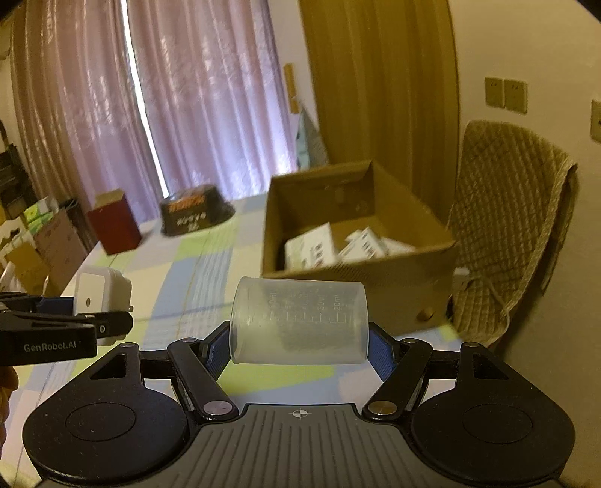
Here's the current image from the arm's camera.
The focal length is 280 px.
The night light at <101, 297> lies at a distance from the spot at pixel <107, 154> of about 166.4 centimetres.
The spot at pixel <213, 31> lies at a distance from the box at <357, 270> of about 157.9 centimetres.
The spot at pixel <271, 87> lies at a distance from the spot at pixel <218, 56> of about 35.8 centimetres.
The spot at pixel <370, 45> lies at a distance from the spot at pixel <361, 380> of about 82.5 centimetres.
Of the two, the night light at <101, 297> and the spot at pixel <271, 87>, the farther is the spot at pixel <271, 87>.
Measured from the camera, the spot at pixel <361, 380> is 29.6 centimetres away.
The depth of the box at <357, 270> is 27.2 centimetres.
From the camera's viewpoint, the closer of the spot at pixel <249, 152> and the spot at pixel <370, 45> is the spot at pixel <370, 45>.
